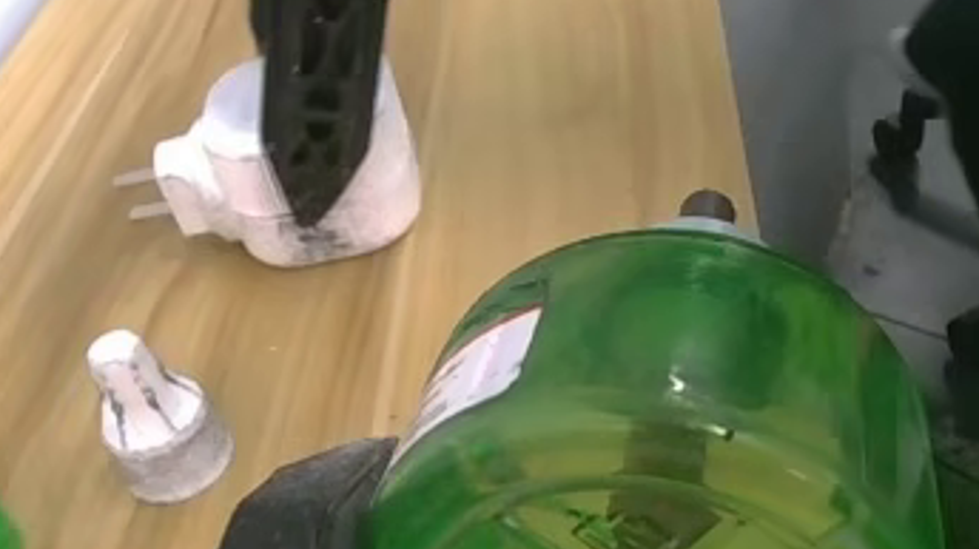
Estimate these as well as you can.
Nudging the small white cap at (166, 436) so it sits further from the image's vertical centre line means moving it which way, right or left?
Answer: left
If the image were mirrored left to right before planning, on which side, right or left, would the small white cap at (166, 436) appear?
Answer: right
